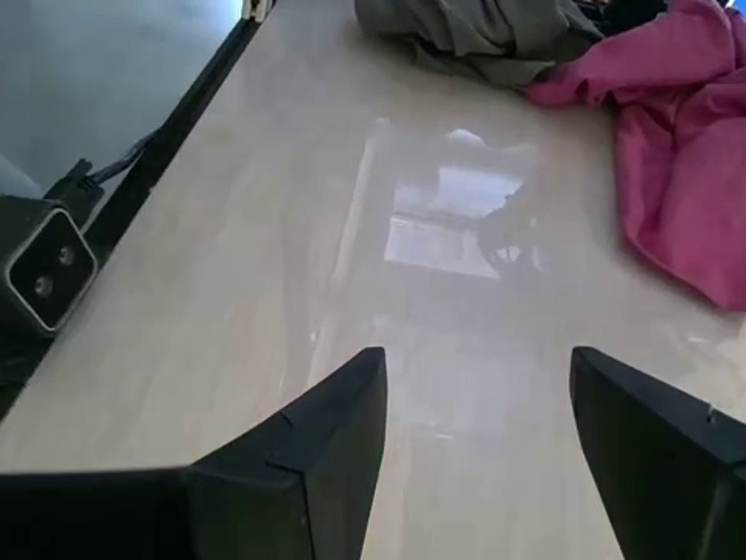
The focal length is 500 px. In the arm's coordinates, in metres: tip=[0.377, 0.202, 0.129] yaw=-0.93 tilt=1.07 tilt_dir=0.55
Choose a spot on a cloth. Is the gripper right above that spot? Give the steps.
Cloth: pixel (704, 87)
Going straight down, the gripper lands at: (404, 529)
Offset right in the picture: about 0.231 m
Offset up in the picture: about 0.338 m
Picture right, in the arm's axes = (cos(yaw), sin(yaw)) = (cos(-0.93), sin(-0.93)) = (0.598, -0.802)
Picture up, in the arm's axes = (-sin(yaw), cos(yaw)) = (0.802, 0.598)
Move = offset right * picture right + offset up * picture up = 0.231 * (0.598, -0.802) + 0.338 * (0.802, 0.598) = (0.409, 0.017) m
Target = tip + move = (0.377, 0.202) + (0.409, 0.017) = (0.786, 0.219) m
Length of the move = sqrt(0.409^2 + 0.017^2) = 0.409 m
Lined up (within 0.02 m)? 0.409 >= 0.02, so no
